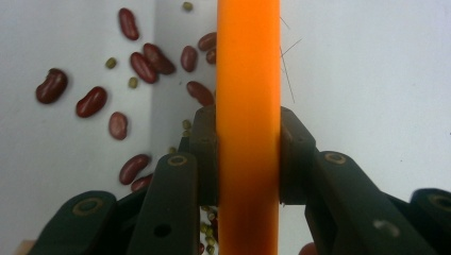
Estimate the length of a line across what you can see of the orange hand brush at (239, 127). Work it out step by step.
Physical size ≈ 1.9 cm
Edge pixels: (216, 127), (280, 127)
Size in the image = 280 - 216 = 64 px
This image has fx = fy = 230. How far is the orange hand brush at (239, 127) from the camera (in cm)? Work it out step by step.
Distance = focal length · physical size / size in the image = 230 · 1.9 / 64 = 6.8 cm
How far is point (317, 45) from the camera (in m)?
0.161
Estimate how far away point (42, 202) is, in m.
0.098
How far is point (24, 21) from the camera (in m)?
0.094
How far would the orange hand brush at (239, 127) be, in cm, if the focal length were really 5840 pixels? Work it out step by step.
Distance = focal length · physical size / size in the image = 5840 · 1.9 / 64 = 173.4 cm
